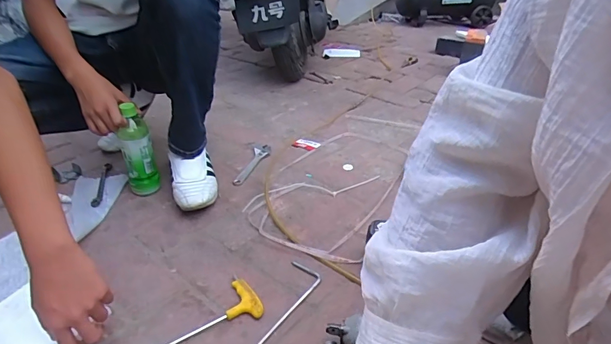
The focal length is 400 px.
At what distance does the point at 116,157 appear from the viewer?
107.0 centimetres

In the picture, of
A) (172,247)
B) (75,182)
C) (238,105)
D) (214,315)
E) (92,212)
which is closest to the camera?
(214,315)

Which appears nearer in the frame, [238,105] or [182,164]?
[182,164]

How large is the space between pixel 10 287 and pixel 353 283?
581 mm

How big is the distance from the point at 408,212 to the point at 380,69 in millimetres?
1628

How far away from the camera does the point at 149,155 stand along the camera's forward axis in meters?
0.88

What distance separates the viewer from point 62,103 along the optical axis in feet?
2.96

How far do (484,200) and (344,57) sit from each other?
1.83 metres

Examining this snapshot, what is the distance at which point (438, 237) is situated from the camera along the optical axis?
0.904 feet

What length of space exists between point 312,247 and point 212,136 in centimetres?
57.3

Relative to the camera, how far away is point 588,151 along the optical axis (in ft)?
0.62

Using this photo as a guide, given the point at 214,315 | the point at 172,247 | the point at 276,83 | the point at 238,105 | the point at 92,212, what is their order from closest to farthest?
the point at 214,315 < the point at 172,247 < the point at 92,212 < the point at 238,105 < the point at 276,83

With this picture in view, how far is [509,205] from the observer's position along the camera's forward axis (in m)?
0.28

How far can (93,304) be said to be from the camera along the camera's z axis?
51.9 centimetres

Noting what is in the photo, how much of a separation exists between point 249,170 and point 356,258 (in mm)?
393

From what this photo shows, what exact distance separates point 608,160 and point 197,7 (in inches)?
25.75

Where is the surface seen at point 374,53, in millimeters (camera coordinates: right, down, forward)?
(366, -628, 2090)

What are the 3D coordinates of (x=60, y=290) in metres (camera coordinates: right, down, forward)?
(-0.311, 0.150, 0.502)

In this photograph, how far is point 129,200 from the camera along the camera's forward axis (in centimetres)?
90.5

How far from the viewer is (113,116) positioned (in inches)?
30.99

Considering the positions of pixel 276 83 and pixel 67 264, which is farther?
pixel 276 83

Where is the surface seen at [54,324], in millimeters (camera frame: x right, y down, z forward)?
(-315, 191, 498)

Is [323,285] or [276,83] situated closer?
[323,285]
